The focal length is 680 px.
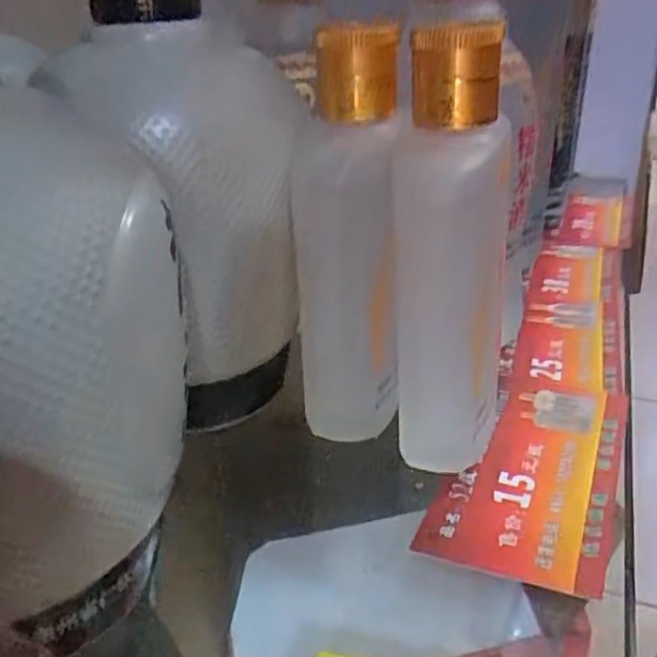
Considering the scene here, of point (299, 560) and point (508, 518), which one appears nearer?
point (508, 518)

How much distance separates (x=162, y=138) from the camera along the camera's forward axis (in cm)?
19.2

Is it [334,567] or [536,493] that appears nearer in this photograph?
[536,493]

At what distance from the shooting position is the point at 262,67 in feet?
0.706

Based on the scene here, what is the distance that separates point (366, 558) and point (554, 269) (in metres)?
0.186

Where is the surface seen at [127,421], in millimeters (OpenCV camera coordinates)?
(-40, 19, 137)

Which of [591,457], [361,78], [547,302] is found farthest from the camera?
[547,302]

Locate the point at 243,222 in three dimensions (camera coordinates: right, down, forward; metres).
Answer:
(-0.024, -0.031, 0.196)

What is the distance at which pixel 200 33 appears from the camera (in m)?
0.201

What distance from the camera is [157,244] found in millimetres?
141

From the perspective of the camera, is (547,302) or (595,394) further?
(547,302)

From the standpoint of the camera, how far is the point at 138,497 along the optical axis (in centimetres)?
15.0

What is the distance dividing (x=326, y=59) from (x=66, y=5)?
80mm

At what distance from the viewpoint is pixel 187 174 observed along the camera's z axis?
19.4 cm

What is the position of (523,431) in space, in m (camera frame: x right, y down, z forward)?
(0.067, 0.036, 0.236)

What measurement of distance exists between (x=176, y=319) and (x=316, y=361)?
7.7 centimetres

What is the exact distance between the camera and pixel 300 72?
10.34 inches

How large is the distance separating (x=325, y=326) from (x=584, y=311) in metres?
0.154

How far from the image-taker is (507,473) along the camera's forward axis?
21.6 centimetres

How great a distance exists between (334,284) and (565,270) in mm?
199

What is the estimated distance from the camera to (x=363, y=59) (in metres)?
0.183

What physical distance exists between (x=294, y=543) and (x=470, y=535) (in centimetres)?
9.2

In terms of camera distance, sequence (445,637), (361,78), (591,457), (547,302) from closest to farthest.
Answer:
(361,78), (591,457), (445,637), (547,302)
